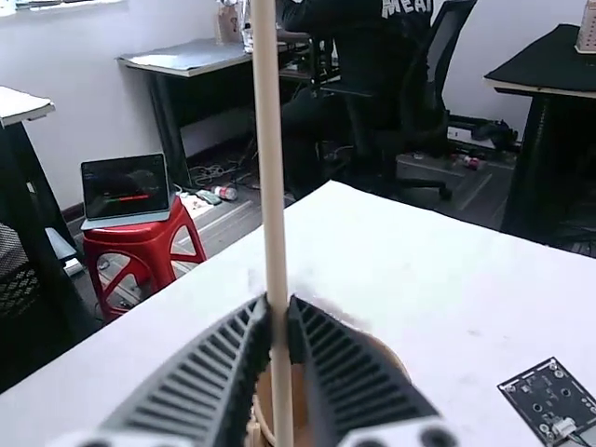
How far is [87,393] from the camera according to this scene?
0.40 metres

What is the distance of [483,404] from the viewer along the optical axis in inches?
14.29

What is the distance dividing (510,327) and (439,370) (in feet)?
0.32

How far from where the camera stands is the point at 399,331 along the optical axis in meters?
0.43

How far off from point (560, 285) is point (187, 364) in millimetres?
492

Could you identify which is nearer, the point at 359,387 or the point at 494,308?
the point at 359,387

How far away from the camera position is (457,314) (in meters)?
0.44

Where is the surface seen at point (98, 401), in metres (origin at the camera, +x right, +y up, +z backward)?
(-0.176, -0.167, -0.388)

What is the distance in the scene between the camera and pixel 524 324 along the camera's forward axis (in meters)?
0.43

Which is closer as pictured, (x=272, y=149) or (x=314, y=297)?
(x=272, y=149)

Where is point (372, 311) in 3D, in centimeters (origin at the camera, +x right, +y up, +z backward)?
(8.8, -9.8, -45.2)

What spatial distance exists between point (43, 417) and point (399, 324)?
346 mm

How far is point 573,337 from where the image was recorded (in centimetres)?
41.4

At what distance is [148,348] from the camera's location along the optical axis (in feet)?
1.41

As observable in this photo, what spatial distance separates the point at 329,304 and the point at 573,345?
238mm

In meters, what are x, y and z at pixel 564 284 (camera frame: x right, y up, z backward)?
(0.303, -0.072, -0.469)

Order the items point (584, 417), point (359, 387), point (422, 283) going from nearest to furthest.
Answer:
point (359, 387), point (584, 417), point (422, 283)

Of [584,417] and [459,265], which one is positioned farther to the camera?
[459,265]

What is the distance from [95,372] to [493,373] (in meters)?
0.37

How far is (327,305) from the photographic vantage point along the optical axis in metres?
0.46

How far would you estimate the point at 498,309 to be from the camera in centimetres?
44.5

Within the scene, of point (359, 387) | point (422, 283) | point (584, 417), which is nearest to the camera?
point (359, 387)

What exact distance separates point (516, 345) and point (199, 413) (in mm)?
406
